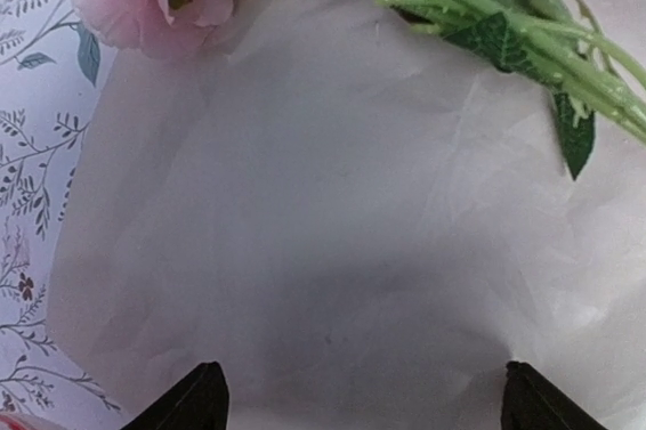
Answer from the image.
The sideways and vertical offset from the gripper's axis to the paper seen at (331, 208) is 9 millimetres to the left and 38 millimetres up.
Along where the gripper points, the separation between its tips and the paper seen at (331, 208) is 29 millimetres.
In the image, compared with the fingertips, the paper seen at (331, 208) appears higher.
